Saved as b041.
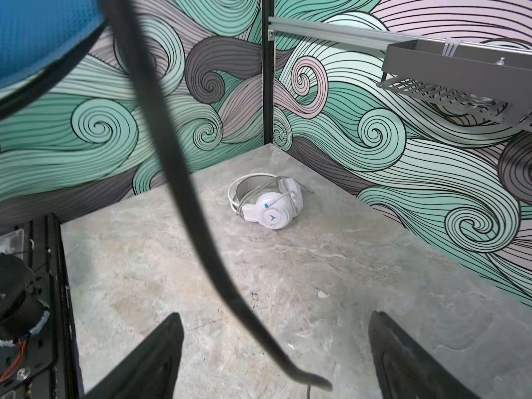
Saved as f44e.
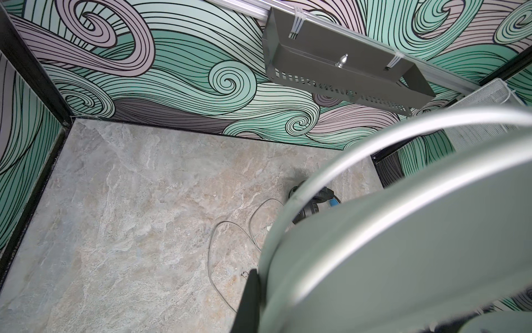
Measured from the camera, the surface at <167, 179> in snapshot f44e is 21.3 inches away.
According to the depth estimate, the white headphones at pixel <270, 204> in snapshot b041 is 21.1 inches from the camera.
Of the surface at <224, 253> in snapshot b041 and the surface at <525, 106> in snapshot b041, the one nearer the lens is the surface at <525, 106> in snapshot b041.
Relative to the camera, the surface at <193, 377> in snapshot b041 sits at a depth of 14.6 inches.
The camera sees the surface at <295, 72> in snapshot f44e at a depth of 13.4 inches.
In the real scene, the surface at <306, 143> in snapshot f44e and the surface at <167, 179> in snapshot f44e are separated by 21.6 inches, point to point.
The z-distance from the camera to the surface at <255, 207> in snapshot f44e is 23.2 inches.
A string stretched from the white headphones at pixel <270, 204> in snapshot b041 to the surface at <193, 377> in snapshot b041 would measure 13.1 inches.
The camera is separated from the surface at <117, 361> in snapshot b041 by 15.4 inches.
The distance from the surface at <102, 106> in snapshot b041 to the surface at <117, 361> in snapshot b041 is 21.6 inches.
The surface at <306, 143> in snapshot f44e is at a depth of 31.5 inches.
